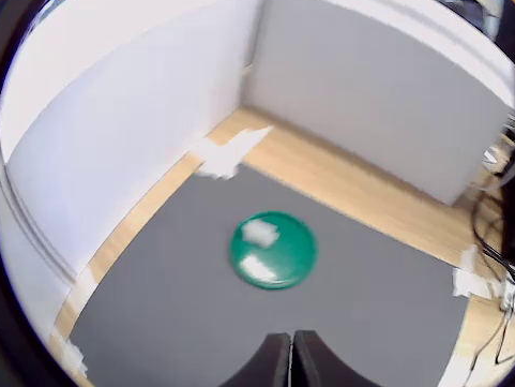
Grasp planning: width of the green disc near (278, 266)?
Just about 8.5 cm.

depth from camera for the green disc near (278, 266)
The depth is 28.7 cm.

